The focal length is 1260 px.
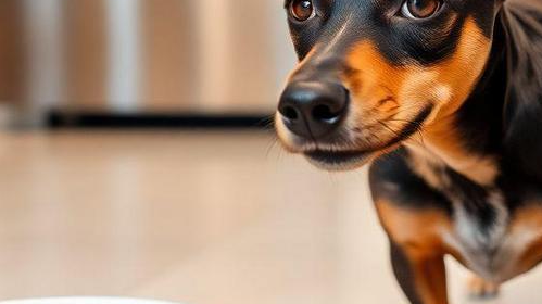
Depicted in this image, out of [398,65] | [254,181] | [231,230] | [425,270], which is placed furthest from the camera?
[254,181]

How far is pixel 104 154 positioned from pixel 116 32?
0.80 meters

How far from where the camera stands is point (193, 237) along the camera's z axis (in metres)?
2.32

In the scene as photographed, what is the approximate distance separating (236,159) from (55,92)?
1161mm

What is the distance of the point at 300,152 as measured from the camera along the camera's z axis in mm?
1032

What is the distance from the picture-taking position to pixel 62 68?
4533 mm

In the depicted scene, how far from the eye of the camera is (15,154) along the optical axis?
3.84 meters

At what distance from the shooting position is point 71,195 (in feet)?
9.51

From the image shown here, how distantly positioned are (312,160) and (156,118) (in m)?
3.84

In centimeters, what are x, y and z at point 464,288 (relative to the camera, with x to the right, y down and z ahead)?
(29, 20, 189)

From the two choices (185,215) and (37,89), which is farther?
(37,89)

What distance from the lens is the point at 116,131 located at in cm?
458

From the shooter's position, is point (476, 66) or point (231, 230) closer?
point (476, 66)

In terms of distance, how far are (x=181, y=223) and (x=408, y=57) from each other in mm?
1465

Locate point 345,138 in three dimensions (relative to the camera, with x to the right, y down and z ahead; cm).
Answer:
(6, -1, 100)

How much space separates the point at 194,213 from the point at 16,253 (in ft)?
1.73

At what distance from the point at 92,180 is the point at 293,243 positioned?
1.06 metres

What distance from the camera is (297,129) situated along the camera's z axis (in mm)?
1009

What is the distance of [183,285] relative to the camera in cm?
189

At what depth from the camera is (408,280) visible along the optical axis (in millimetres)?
1356

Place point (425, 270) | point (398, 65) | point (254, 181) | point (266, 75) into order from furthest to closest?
1. point (266, 75)
2. point (254, 181)
3. point (425, 270)
4. point (398, 65)

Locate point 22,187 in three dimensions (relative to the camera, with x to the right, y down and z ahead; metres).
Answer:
(-0.60, 0.09, 3.08)

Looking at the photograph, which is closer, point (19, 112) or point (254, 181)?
point (254, 181)
